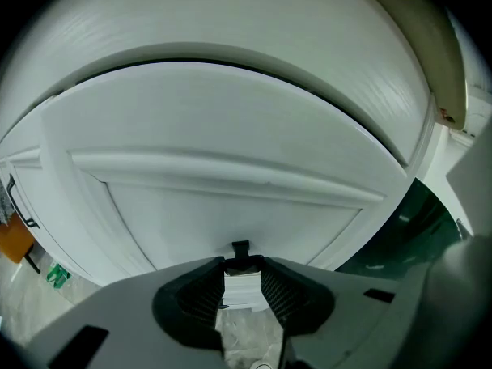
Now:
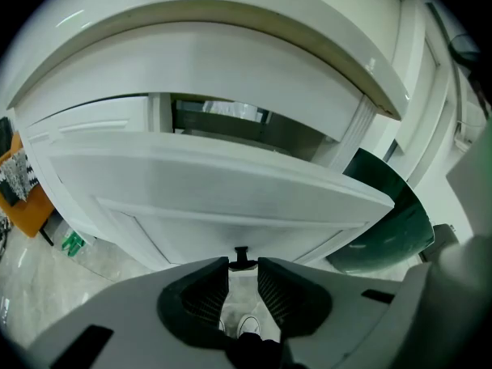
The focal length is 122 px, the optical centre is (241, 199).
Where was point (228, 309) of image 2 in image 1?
[236, 356]
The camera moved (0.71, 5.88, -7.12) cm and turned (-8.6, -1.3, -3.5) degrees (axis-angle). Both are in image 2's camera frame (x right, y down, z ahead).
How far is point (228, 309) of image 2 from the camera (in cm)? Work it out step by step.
Match in image 1: (236, 356)
Lens distortion: too large to triangulate
Depth by eye ≈ 44.2 cm
